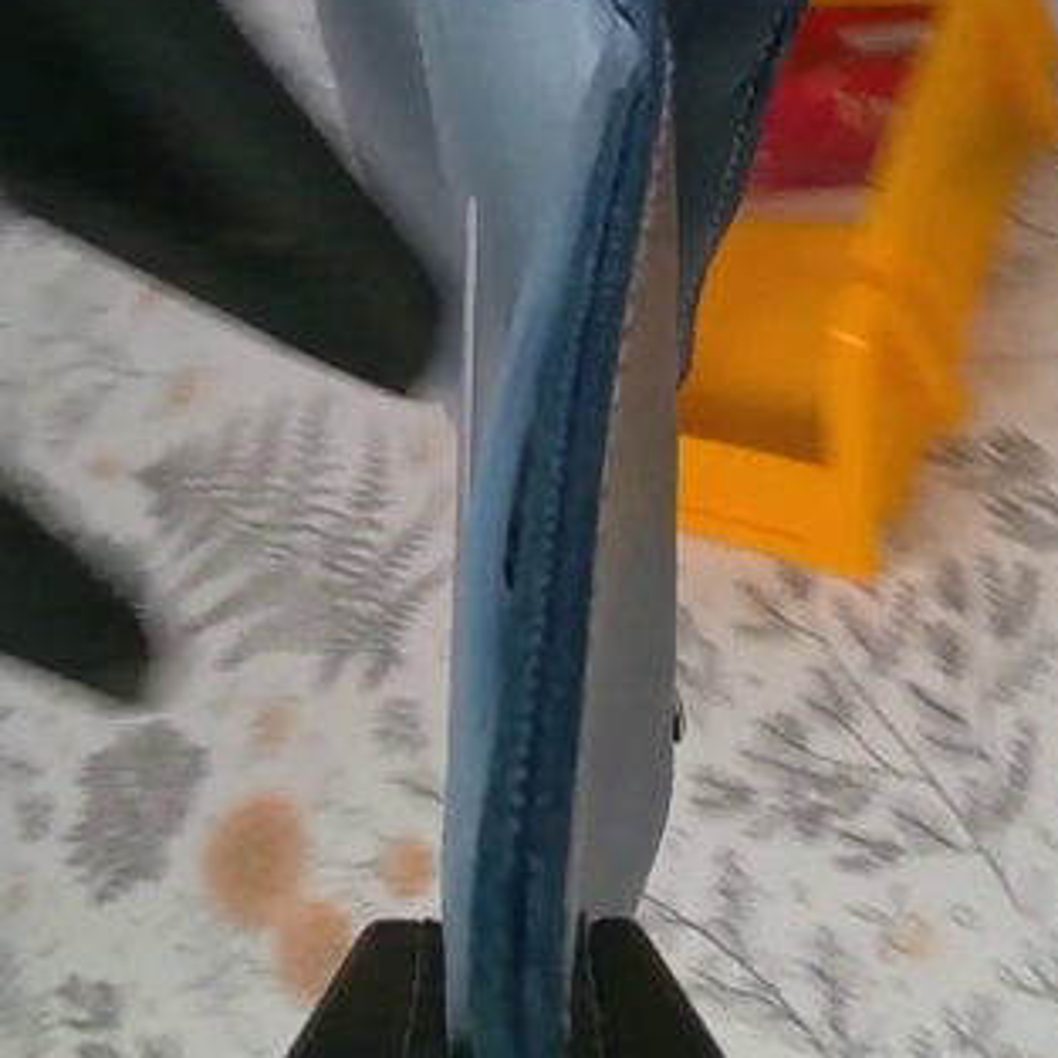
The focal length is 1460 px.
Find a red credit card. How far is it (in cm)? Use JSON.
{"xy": [839, 86], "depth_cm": 40.8}
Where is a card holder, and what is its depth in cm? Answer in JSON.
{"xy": [562, 11], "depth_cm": 10.8}
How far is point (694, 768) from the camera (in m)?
0.387
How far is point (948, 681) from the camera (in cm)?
36.2
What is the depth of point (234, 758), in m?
0.470
